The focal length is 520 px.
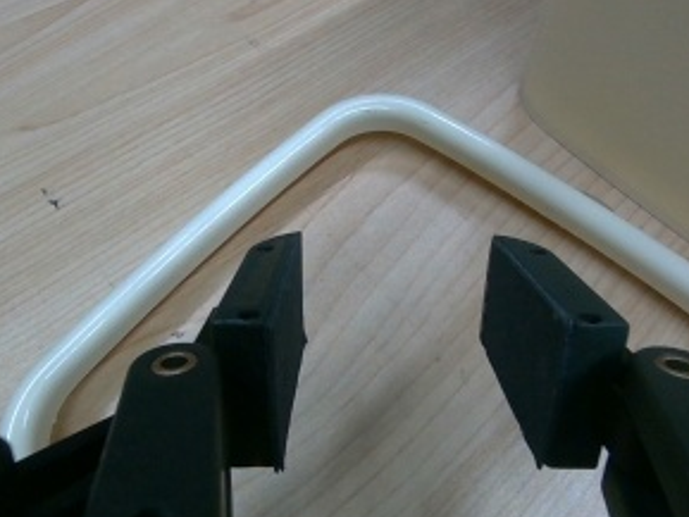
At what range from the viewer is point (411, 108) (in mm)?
169

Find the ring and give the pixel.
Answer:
[237,203]

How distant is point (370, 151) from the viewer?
17.9 cm

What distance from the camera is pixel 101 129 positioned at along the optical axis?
0.612 ft

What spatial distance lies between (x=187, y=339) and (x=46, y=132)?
0.327 ft

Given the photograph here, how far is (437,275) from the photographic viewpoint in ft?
0.52

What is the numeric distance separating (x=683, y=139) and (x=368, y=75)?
10.6cm

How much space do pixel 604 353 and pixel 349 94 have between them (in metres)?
0.14

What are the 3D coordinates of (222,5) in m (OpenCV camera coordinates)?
(-0.050, -0.105, 0.215)

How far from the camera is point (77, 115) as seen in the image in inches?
7.47

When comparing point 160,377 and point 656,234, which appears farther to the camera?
point 656,234

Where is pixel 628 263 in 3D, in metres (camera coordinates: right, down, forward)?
(0.083, 0.001, 0.149)

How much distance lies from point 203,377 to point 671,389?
61 mm

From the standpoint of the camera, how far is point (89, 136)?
0.18 m

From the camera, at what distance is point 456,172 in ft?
0.57

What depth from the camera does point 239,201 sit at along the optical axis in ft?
0.50

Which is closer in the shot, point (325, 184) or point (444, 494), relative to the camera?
point (444, 494)

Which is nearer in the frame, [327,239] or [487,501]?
[487,501]
